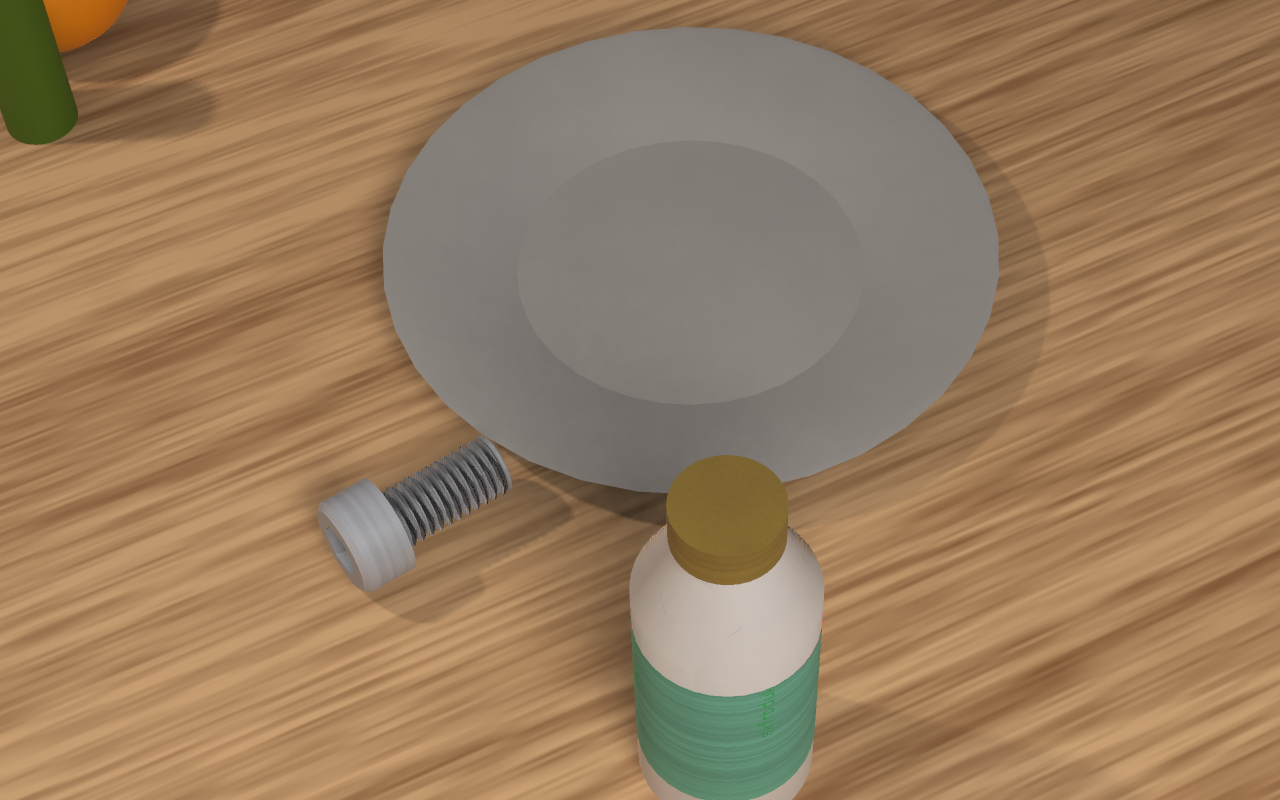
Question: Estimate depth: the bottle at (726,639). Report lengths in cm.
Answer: 56.5 centimetres

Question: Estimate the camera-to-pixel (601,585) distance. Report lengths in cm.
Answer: 68.7 centimetres

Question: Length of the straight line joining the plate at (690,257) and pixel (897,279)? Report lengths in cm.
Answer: 7.0 centimetres

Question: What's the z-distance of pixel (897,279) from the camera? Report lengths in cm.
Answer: 74.6 centimetres

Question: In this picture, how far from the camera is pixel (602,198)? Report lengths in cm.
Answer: 77.7 centimetres

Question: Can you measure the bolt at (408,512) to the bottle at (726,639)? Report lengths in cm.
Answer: 14.7 centimetres

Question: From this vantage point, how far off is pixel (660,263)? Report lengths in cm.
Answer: 75.9 centimetres

